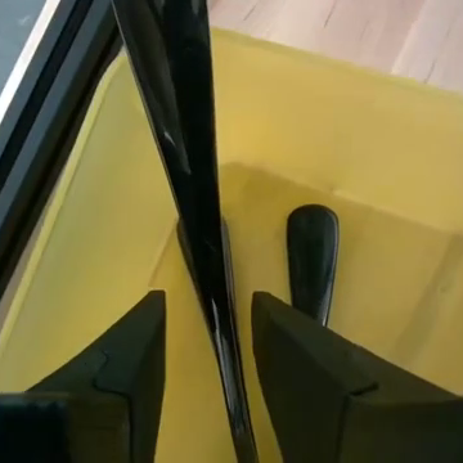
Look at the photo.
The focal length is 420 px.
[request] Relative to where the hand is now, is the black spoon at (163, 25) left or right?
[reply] Going by the photo, left.
